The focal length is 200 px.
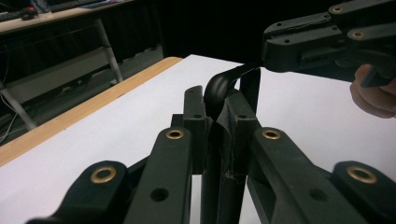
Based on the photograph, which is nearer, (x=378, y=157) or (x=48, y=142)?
(x=378, y=157)

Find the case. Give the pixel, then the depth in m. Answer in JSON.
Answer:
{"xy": [220, 85], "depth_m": 0.105}

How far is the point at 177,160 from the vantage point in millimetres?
63

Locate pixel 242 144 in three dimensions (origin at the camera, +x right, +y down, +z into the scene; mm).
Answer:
(18, 13, 84)

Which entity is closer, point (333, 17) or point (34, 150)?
point (333, 17)

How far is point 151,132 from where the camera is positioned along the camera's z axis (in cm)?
35.6

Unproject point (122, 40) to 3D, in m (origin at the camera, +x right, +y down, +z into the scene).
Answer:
(-0.817, -0.779, 2.196)

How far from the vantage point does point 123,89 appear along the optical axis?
53.0 centimetres

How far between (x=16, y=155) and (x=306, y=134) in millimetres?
508

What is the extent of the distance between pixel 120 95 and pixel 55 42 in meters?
1.620

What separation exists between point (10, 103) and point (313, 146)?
1707 millimetres

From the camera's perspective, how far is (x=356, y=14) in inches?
5.32

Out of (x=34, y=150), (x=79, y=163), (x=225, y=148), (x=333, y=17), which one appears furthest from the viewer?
(x=34, y=150)

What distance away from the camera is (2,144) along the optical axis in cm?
140.8

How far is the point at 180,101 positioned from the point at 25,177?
0.284 meters

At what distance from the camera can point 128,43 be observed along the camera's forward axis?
225.8cm

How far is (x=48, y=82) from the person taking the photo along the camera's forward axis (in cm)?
147.1

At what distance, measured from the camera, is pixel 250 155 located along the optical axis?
0.270ft
